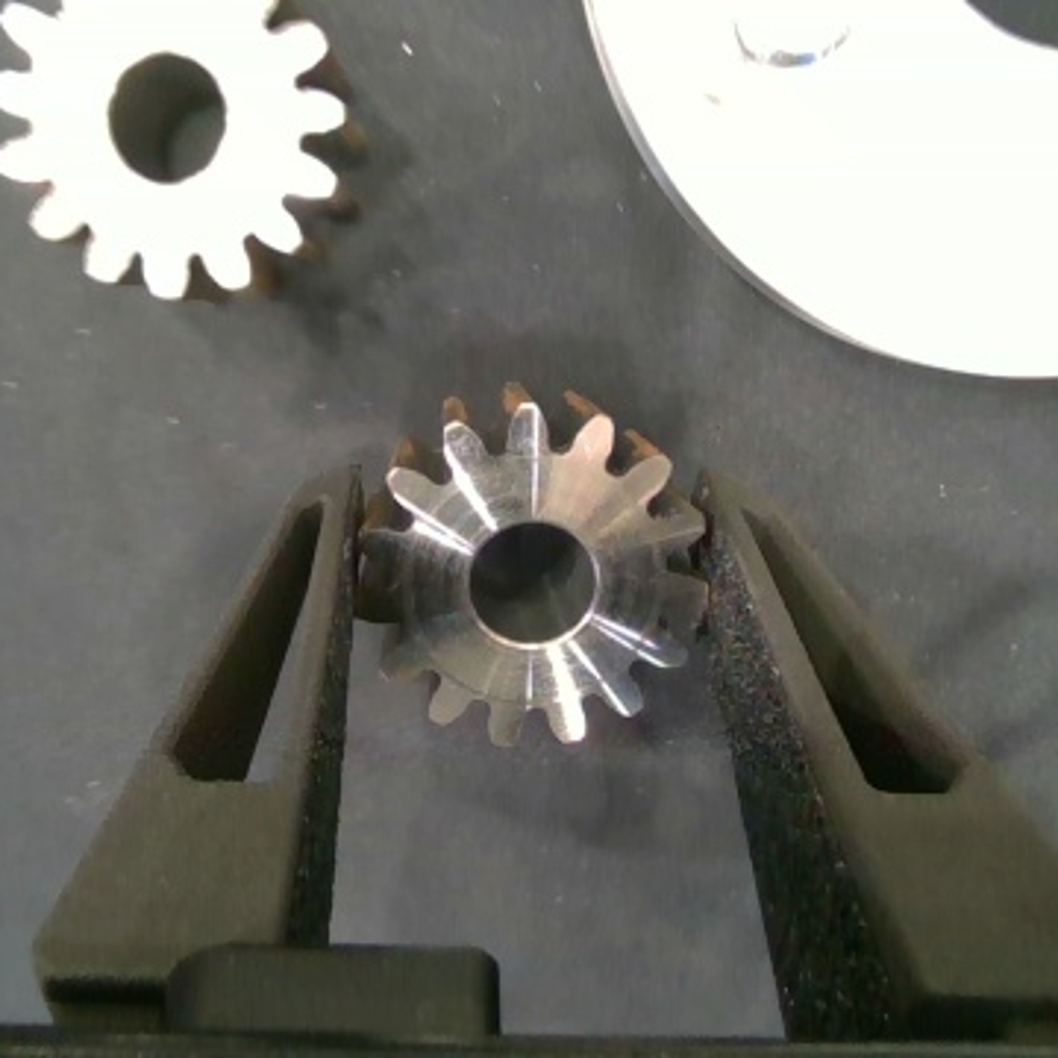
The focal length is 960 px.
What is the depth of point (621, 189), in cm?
14.0
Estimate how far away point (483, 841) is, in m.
0.165
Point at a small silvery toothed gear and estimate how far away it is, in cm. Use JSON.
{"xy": [518, 627], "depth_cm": 12.1}
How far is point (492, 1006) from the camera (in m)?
0.062
